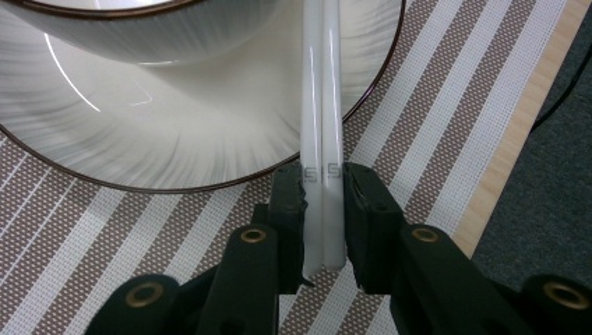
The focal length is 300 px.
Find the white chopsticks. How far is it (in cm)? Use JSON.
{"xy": [321, 91], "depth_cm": 9.3}
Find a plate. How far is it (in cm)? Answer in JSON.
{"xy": [211, 133], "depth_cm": 13.3}
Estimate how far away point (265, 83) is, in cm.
13.8
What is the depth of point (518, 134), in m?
0.149
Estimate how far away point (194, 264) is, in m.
0.132
